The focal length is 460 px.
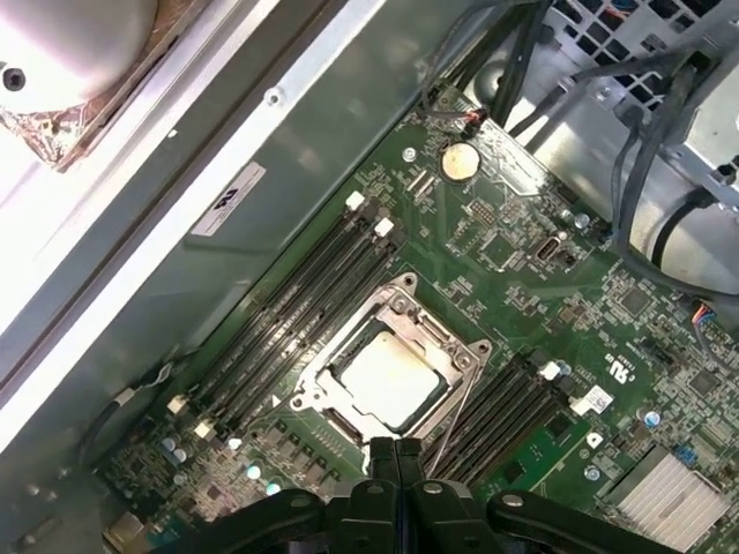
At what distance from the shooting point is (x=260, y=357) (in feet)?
0.854

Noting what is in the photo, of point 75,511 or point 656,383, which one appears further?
point 656,383

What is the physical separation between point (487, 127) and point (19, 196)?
292mm

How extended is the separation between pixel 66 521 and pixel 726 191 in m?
0.308

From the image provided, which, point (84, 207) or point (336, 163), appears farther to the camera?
point (84, 207)

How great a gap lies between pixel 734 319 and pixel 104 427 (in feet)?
1.127

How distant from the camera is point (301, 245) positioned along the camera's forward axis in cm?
25.8

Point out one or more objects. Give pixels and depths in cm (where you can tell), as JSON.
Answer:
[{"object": "small pale silvery-grey square cpu", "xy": [387, 374], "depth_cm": 24.9}, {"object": "thin silvery metal cpu cover", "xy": [430, 329], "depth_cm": 25.0}, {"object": "thin slanting wire lever", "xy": [463, 399]}]

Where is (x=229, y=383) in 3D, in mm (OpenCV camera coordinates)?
(-79, 58, 261)

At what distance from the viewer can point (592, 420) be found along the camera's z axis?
0.830ft

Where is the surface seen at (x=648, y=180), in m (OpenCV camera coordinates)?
(0.160, -0.058, 0.259)

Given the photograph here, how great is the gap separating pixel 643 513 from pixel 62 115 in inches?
16.14

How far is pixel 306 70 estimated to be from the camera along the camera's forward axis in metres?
0.107

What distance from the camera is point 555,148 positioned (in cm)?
26.2

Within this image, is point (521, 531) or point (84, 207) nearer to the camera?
point (521, 531)

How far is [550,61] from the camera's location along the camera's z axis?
0.262 metres

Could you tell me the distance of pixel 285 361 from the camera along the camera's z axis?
0.260 metres

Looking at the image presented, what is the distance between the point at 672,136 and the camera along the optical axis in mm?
175
